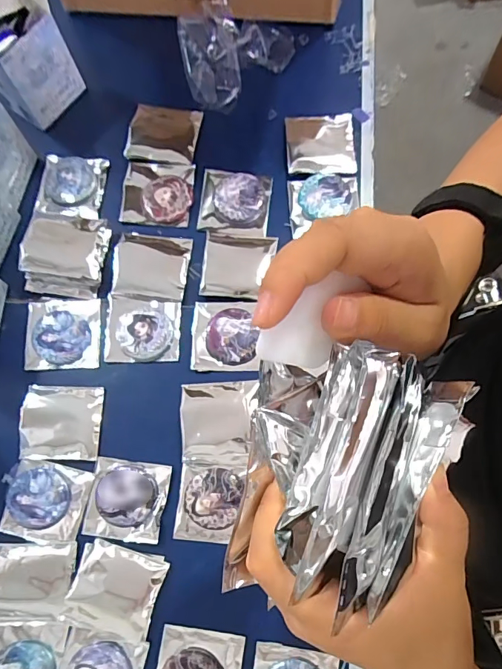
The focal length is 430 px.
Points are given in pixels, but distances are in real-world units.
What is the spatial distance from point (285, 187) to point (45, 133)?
0.370 meters

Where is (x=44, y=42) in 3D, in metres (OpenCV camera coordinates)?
(-0.270, -0.363, 0.696)

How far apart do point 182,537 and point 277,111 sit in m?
0.613

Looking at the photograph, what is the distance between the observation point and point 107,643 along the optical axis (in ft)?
1.399

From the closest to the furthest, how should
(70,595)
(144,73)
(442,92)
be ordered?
(70,595) → (144,73) → (442,92)

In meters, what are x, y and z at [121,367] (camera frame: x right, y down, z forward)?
(-0.167, 0.054, 0.569)

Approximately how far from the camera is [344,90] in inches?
28.47

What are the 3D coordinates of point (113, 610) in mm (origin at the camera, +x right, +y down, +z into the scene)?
(-156, 316, 428)

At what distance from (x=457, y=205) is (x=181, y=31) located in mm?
588

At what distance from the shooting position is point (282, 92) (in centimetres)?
72.2

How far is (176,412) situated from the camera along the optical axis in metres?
0.533

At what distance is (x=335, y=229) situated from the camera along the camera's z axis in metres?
0.145

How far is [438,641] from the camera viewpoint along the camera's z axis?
14.4 centimetres

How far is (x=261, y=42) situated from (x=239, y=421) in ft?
1.840

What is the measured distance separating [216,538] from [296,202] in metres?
0.468

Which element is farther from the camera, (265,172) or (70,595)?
(265,172)

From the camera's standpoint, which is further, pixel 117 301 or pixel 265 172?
pixel 265 172

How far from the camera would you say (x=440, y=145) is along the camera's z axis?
5.941ft

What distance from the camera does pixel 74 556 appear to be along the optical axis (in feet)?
1.533

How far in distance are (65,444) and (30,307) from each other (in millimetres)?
201

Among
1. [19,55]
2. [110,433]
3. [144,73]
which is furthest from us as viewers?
[144,73]

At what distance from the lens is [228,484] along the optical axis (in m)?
0.483

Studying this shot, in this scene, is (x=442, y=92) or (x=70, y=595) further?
(x=442, y=92)
